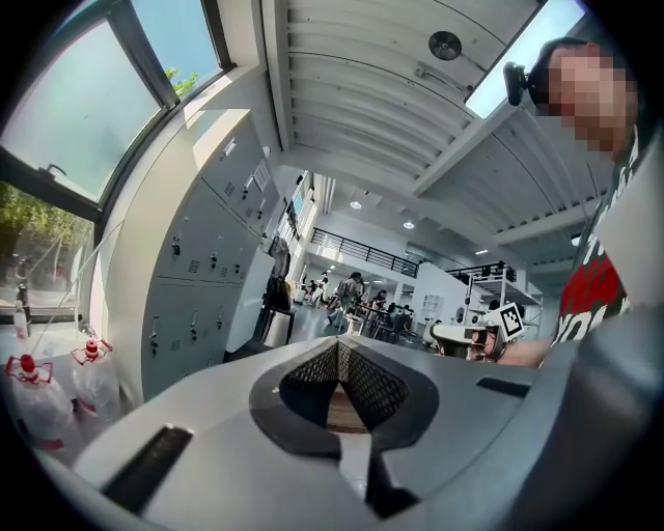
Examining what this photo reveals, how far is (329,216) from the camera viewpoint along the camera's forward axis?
5.164 m

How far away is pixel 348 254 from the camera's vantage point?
5090 millimetres

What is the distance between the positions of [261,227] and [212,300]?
732 millimetres

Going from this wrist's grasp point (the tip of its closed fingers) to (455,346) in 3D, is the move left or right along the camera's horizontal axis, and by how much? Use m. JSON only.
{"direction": "right", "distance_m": 0.244}

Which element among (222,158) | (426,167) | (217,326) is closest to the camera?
(222,158)

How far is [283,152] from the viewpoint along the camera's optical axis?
1883 millimetres

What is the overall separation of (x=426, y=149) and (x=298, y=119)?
158.9 cm

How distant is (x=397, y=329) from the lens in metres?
3.085

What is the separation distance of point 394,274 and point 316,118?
4.798m

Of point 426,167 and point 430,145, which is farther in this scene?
point 426,167

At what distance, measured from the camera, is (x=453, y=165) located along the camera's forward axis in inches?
51.13

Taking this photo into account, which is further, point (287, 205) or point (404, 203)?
point (287, 205)

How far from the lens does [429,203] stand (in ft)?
6.667

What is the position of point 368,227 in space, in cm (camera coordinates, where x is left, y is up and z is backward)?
(-119.1, 119.8, -525.5)

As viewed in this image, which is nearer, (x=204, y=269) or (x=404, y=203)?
(x=204, y=269)

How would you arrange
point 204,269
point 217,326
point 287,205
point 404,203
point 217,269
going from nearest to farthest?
point 204,269
point 217,269
point 217,326
point 404,203
point 287,205

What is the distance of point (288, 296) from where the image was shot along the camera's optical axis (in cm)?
212.1

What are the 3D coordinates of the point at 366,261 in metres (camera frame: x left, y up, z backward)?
(-1.078, 0.016, -5.121)

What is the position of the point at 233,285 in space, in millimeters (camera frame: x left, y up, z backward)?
(800, -187, -1122)

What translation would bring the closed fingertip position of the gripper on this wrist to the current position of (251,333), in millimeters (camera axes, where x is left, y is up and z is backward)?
(987, -793, -1534)

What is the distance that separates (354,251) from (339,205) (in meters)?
1.660

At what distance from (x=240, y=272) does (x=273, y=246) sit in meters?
1.925

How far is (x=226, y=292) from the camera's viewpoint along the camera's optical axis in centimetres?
103.7

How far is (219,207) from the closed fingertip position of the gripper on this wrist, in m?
0.924

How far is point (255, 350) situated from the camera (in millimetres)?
1493

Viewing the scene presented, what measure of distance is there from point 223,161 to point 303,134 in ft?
5.511

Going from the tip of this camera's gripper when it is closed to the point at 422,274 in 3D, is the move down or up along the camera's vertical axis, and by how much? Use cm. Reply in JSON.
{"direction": "down", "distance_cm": 37.2}
